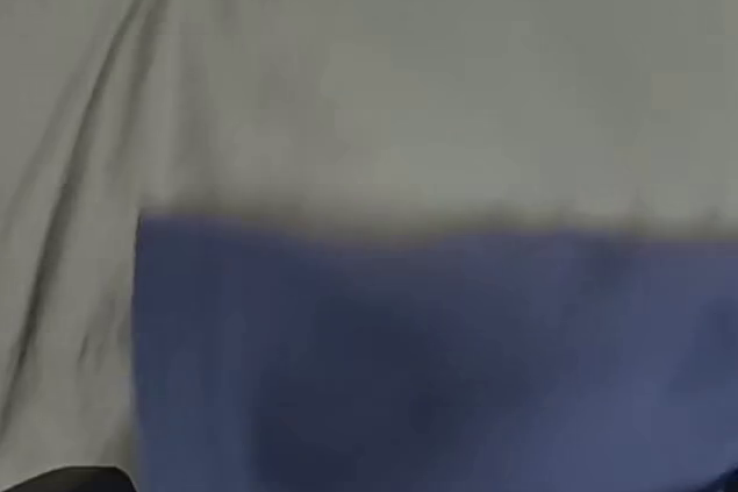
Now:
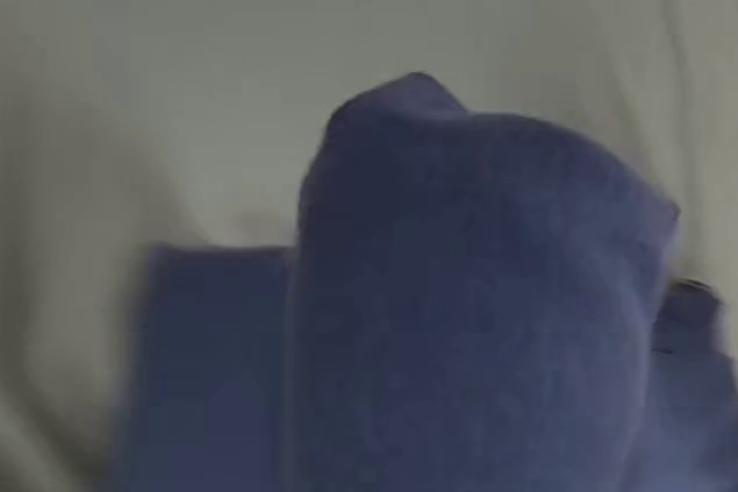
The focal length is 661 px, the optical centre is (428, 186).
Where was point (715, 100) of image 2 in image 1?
out of view
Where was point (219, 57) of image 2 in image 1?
[602, 12]
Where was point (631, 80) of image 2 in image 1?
out of view
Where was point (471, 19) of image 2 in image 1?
out of view
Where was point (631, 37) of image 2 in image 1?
out of view
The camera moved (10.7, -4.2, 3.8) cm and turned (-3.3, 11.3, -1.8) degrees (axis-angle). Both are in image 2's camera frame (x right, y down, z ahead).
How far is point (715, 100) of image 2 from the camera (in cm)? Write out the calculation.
Match in image 1: out of view, so can't triangulate
Depth by eye ≈ 42.4 cm
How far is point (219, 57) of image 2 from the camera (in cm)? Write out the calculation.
Match in image 1: (602, 12)
Lens distortion: too large to triangulate
Depth by eye ≈ 25.2 cm
